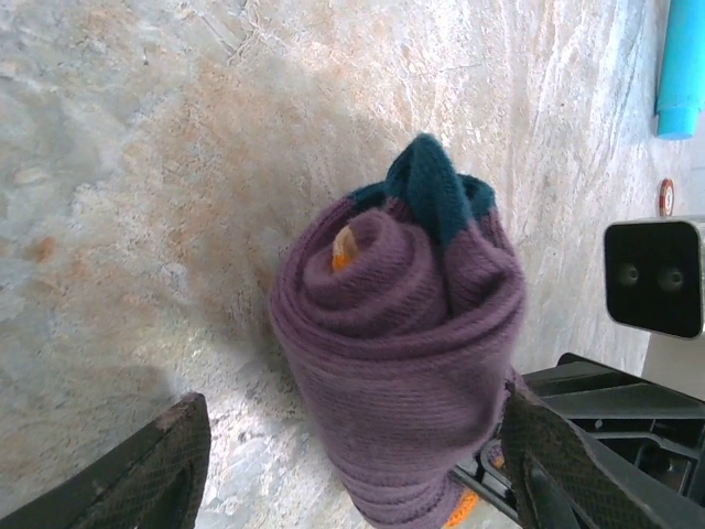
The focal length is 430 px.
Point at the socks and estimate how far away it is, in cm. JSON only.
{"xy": [402, 364], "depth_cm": 8.4}
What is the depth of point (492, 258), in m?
0.087
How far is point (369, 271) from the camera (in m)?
0.088
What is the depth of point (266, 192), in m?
0.115
